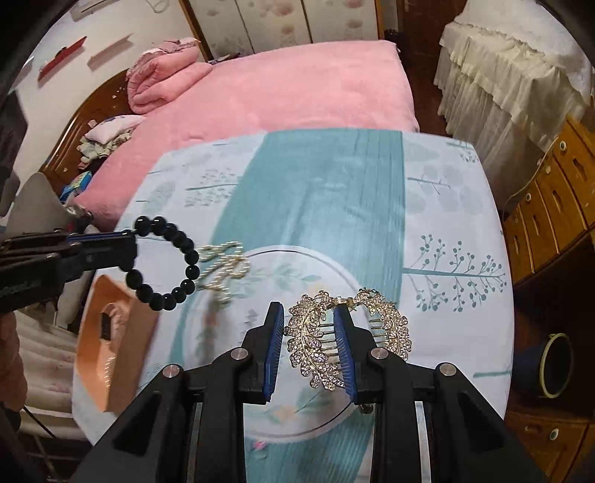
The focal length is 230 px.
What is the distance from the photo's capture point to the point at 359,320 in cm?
13.0

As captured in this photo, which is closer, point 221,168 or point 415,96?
point 221,168

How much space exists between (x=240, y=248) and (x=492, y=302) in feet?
0.949

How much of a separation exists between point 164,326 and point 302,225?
0.700 feet

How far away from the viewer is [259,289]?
0.762ft

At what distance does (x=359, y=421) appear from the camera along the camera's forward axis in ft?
0.515

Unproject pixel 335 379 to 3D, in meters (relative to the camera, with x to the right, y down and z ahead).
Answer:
(0.015, 0.067, 0.110)

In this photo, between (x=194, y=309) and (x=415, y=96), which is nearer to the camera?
(x=194, y=309)

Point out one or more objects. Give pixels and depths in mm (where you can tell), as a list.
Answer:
- bracelet (164, 264)
- gold rhinestone leaf hair comb (316, 342): 116 mm
- open peach jewelry box (112, 334)

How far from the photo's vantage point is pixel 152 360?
8.43 inches

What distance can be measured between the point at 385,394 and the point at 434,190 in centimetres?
26.5

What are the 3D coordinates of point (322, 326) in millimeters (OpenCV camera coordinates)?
(8, 39, 120)

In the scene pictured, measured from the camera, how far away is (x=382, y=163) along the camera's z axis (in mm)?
281

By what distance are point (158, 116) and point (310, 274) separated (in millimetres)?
1587

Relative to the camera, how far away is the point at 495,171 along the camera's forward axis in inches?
27.20

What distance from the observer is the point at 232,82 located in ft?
3.231

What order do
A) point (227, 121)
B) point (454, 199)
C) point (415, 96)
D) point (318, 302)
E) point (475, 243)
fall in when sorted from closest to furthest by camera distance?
point (318, 302) → point (475, 243) → point (454, 199) → point (227, 121) → point (415, 96)

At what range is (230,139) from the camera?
1.271ft
